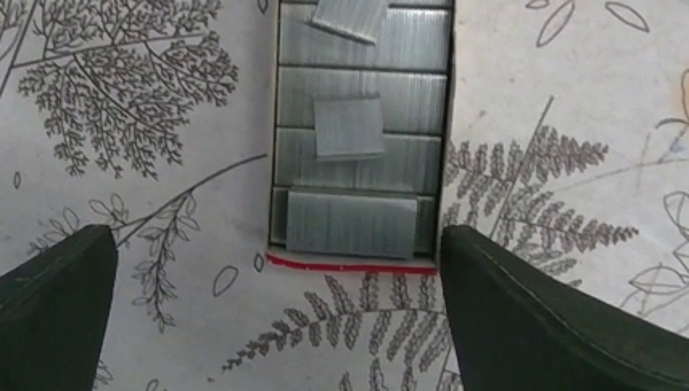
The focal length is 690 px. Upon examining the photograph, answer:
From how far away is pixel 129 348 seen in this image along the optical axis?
0.543ft

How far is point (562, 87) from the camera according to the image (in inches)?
5.79

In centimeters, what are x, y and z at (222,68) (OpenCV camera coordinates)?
(-2.7, -2.8, 14.8)

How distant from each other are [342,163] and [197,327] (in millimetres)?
53

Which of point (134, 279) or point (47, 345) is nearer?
point (47, 345)

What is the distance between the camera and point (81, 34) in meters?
0.147

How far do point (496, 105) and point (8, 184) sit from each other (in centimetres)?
11.2

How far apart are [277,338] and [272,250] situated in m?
0.024

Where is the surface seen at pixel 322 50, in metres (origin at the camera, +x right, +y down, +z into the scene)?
(-0.005, -0.031, 0.144)

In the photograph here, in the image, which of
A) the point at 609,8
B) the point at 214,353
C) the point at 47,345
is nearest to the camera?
the point at 47,345

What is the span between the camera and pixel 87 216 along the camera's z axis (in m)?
0.157

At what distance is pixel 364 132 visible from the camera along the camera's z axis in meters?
0.148

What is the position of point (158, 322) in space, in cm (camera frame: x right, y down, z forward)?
(-4.4, 3.0, 16.4)

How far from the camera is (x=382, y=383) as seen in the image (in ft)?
0.544

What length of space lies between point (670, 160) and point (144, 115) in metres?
0.113

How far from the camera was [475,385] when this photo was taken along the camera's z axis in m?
0.128

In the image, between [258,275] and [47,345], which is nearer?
[47,345]

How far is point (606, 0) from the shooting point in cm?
14.2

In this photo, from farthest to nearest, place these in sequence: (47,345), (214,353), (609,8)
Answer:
(214,353), (609,8), (47,345)

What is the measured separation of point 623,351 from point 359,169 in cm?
7.8

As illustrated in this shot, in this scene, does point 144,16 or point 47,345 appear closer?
point 47,345

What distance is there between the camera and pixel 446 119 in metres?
0.145

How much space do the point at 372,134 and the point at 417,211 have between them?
0.062ft
